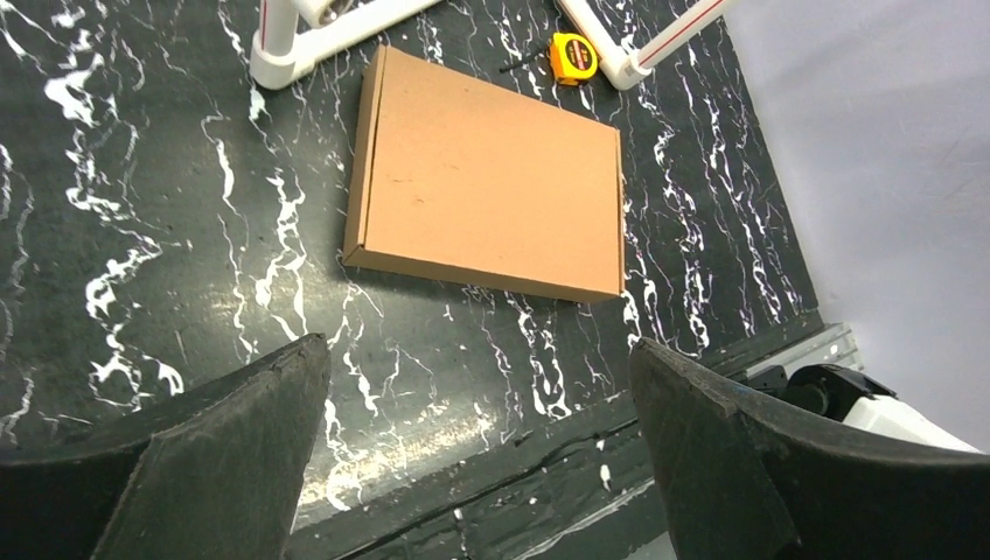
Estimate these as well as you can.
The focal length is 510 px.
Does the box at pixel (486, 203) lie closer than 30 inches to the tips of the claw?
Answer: Yes.
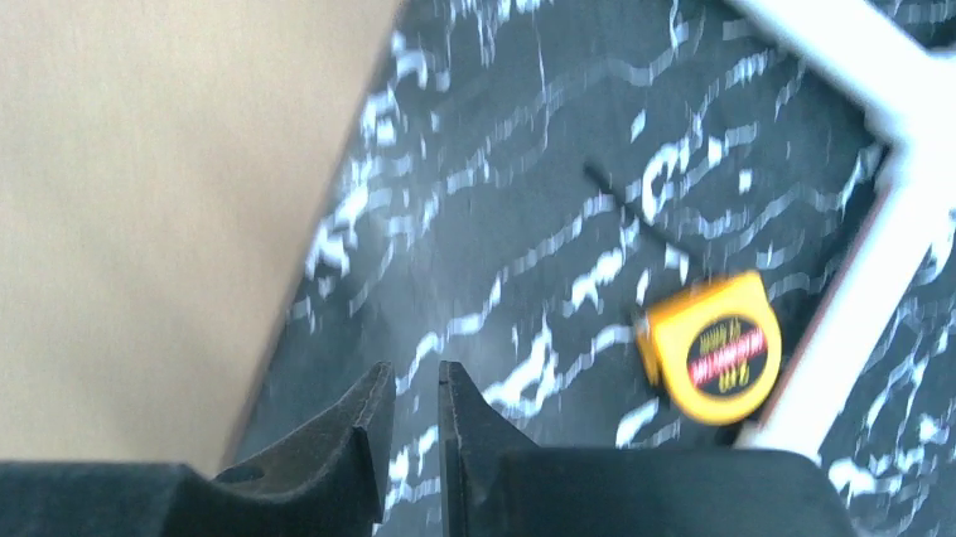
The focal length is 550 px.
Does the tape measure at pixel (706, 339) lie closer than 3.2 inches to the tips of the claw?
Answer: No.
